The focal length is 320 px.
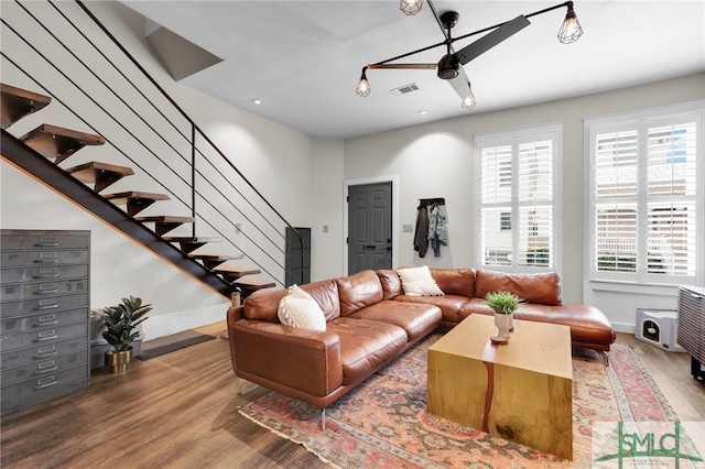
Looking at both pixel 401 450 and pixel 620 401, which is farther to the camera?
pixel 620 401

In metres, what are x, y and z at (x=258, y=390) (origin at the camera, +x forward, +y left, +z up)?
(2.48, 0.73, -1.21)

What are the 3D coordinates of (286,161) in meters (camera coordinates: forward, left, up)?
(5.58, 1.15, 1.28)

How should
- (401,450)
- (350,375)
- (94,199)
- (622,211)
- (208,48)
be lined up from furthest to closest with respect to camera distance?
(622,211), (208,48), (94,199), (350,375), (401,450)

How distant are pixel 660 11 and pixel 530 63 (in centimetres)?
100

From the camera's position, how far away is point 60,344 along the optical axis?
2.36 meters

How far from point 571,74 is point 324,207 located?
4163mm

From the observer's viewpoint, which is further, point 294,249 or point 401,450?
point 294,249

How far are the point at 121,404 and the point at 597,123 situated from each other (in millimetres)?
5769

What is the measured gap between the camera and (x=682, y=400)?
2328mm

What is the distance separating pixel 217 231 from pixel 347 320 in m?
2.44

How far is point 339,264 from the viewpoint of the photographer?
6082 millimetres

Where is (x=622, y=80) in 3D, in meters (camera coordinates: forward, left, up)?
(3.78, -3.21, 1.82)

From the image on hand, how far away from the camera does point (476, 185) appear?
15.9 feet

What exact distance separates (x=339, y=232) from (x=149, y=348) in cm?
355

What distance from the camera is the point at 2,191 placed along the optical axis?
269 centimetres

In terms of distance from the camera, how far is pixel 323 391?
1.94m

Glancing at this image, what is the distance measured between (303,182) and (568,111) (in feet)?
13.9

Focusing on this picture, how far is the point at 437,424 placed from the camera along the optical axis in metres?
2.01

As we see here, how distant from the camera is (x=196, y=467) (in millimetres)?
1659

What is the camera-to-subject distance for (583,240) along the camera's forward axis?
419cm

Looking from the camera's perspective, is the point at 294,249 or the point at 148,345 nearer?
the point at 148,345

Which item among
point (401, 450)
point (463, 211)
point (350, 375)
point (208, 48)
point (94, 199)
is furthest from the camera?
point (463, 211)
